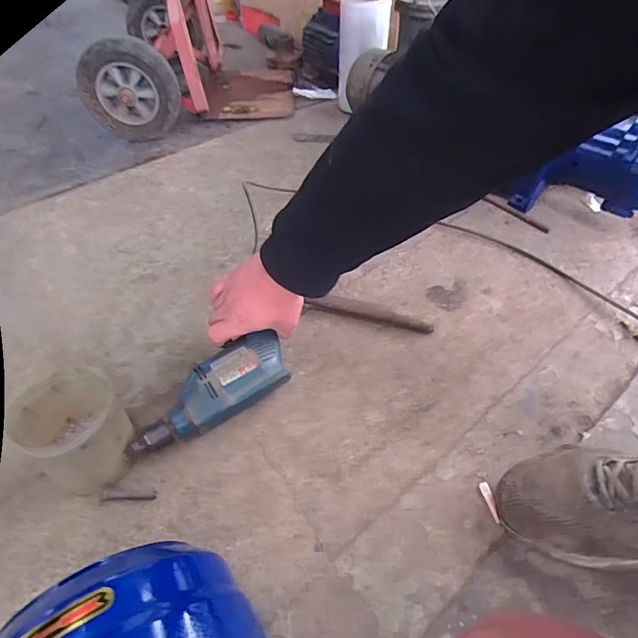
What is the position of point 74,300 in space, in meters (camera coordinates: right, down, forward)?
(-0.409, -0.031, 0.745)

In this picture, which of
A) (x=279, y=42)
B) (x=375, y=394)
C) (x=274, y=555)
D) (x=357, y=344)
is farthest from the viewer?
(x=279, y=42)

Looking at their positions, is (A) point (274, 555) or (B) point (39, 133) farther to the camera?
(B) point (39, 133)

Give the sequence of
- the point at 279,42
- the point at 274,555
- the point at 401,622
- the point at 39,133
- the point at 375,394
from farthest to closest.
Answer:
the point at 279,42
the point at 39,133
the point at 375,394
the point at 274,555
the point at 401,622

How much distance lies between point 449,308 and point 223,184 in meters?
0.55

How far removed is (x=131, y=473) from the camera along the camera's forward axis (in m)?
0.53

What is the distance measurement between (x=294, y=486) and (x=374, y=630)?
0.16 m

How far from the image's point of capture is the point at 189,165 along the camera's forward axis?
1.02 meters

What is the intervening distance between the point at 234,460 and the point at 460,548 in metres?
0.27

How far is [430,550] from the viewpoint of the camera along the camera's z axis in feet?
1.53

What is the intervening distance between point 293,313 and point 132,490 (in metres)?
0.28

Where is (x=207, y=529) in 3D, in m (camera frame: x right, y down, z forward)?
(-0.121, 0.230, 0.487)

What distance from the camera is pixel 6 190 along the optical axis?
3.283 feet

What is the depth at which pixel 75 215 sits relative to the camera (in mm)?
914

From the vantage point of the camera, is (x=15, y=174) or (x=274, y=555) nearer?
(x=274, y=555)

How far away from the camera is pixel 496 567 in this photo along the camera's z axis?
1.484ft

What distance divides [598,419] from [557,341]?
131mm

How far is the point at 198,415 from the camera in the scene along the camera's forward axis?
0.53 m

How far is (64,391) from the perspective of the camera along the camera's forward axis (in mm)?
538

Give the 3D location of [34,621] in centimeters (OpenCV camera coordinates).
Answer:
(-17.2, 18.3, 27.0)

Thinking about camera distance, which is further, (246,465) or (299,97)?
(299,97)

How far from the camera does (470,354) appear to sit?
25.37 inches

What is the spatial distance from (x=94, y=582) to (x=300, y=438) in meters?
0.30
